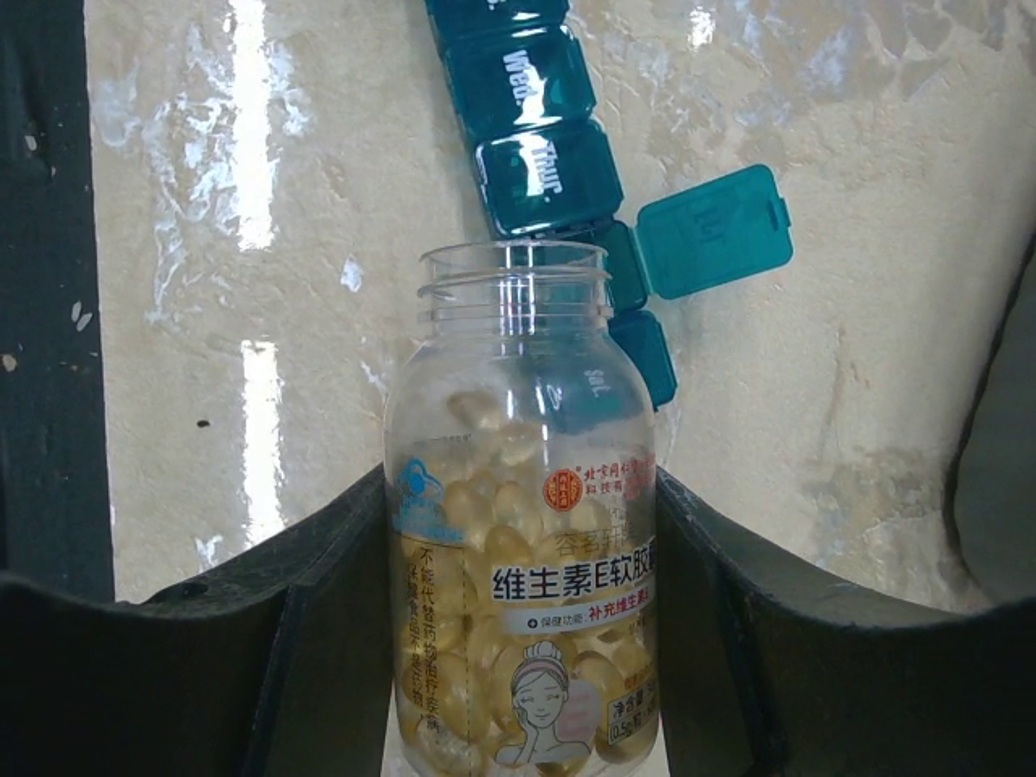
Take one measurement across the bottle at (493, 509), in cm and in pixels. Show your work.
Actual size ≈ 4.5 cm
Opposite edges: (391, 511), (655, 507)
Size in the image = sqrt((655 - 391)^2 + (511 - 507)^2) = 264 px
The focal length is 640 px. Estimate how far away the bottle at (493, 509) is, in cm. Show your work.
Distance from the camera = focal length * actual size / size in the image = 640 * 4.5 / 264 = 10.9 cm
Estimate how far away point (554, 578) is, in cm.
9.7
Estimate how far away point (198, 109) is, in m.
0.187
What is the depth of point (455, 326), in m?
0.110
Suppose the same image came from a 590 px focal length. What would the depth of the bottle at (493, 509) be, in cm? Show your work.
Distance from the camera = focal length * actual size / size in the image = 590 * 4.5 / 264 = 10.1 cm
